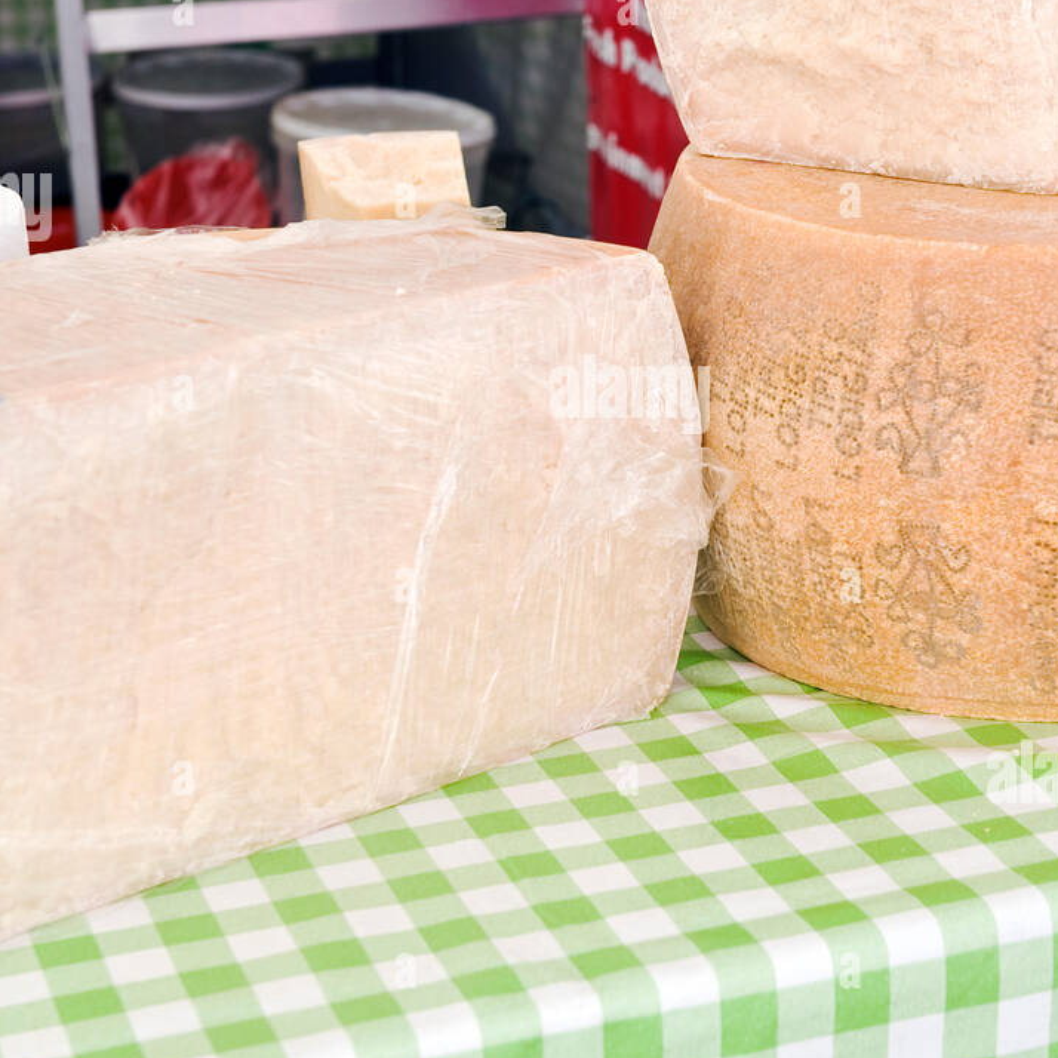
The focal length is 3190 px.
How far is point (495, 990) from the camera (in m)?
1.714
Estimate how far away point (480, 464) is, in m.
1.784
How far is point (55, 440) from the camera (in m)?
1.686
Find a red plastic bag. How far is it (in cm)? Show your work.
Pixel: (199, 190)
Edge pixels: (108, 215), (261, 180)
Apparent size = sqrt((261 - 108)^2 + (215 - 180)^2) = 157 px
True size: about 15.1 cm
Depth = focal length * true size / apparent size = 3190 * 15.1 / 157 = 306.8 cm
